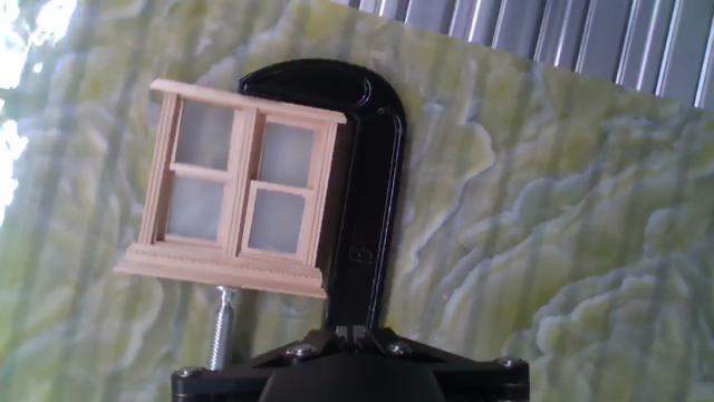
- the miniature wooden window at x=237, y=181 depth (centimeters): 39.3
